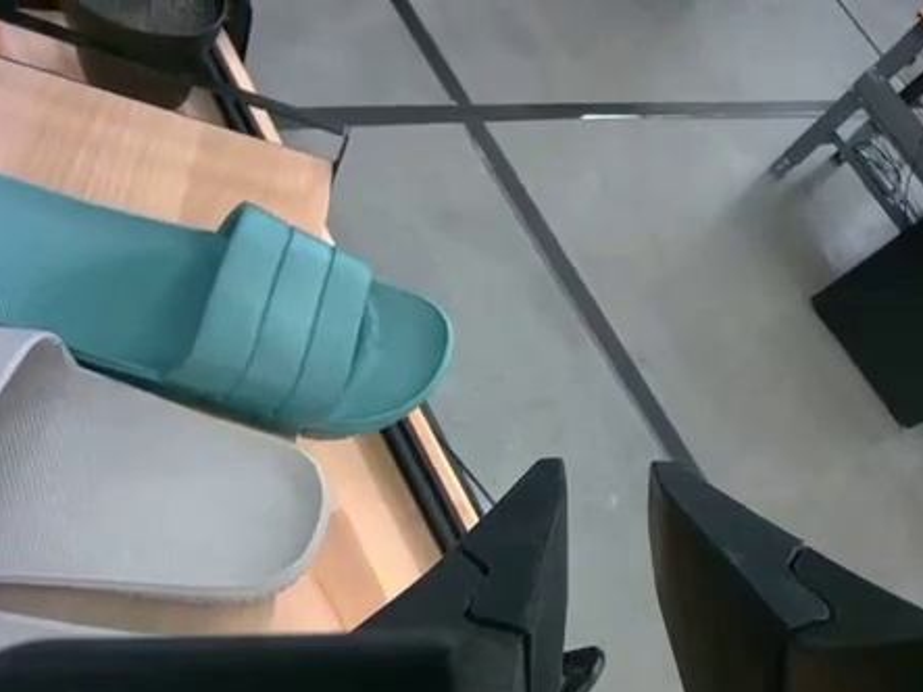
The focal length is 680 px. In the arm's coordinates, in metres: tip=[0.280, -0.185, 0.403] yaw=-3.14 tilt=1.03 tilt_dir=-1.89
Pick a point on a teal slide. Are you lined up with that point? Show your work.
Teal slide: pixel (209, 313)
Spot straight below the gripper: (320, 690)
Offset right in the picture ≈ -0.085 m
Offset up in the picture ≈ 0.145 m
Picture right, in the arm's axes = (cos(yaw), sin(yaw)) = (cos(-3.14), sin(-3.14)) = (-1.000, -0.002)
Picture up, in the arm's axes = (-sin(yaw), cos(yaw)) = (0.002, -1.000)
Move = offset right · picture right + offset up · picture up = -0.085 · (-1.000, -0.002) + 0.145 · (0.002, -1.000) = (0.085, -0.145) m
New position = tip + move = (0.280, -0.185) + (0.085, -0.145) = (0.365, -0.330) m
Length of the move = √(0.085² + (-0.145)²) = 0.168 m
Lined up (within 0.02 m)? 0.168 ≥ 0.02, so no
